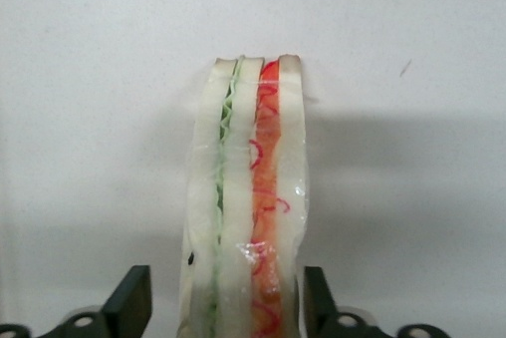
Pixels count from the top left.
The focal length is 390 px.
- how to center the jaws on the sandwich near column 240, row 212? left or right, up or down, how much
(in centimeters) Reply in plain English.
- Before approaching the sandwich near column 240, row 212, the arm must first move 0.6 centimetres to the right and 3.4 centimetres up.
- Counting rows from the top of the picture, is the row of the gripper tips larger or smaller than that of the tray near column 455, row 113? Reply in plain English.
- The row number is larger for the gripper tips.
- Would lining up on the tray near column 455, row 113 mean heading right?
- Yes
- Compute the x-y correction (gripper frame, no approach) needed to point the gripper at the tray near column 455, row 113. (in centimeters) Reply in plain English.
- Aligning the claw with the tray near column 455, row 113 in the gripper frame takes 12.2 centimetres to the right and 6.8 centimetres up.
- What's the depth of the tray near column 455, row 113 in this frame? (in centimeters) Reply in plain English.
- The tray near column 455, row 113 sits 21.2 centimetres from the camera.
